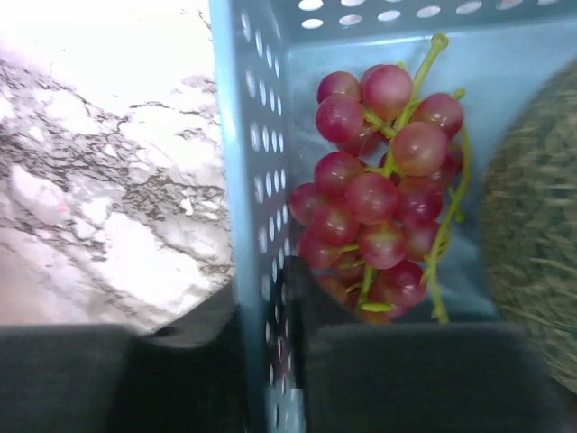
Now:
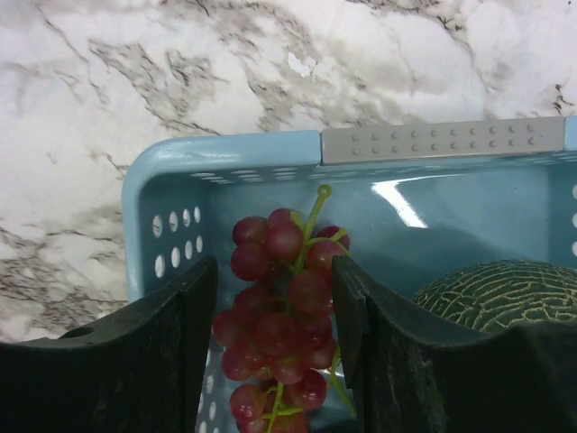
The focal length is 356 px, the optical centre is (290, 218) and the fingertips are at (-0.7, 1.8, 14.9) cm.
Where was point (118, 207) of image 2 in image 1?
[208, 74]
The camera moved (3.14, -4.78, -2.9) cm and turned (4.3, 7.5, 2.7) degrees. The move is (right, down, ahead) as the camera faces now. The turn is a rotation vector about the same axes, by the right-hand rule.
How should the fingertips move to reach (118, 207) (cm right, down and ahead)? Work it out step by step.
Same point in image 1: (208, 74)
Lens distortion: small
Without the rotation = (208, 74) rotated by (-4.3, -7.5, -2.7) degrees = (154, 104)
Shift in y = 104 - 207 = -103 px
Pixels from centre = 104 - 218 = -114 px
Depth = (focal length * move down - pixels from centre * move ahead) / shift = (356 * (-4.78) - (-114) * (-2.9)) / (-103) = (-1701.68 - 330.6) / (-103) = -2032.28 / (-103) = 19.7 cm
Right of the camera = (x - centre x) * depth / focal length = (118 - 290) * 19.7 / 356 = -9.5 cm
Down from the camera = (y - centre y) * depth / focal length = (207 - 218) * 19.7 / 356 = -0.6 cm
From the fingertips = (right, down, depth) - fingertips = (-9.5, -0.6, 19.7) - (-0.7, 1.8, 14.9) = (-8.8, -2.4, 4.8) cm
Would closing now pinch that exact spot? no
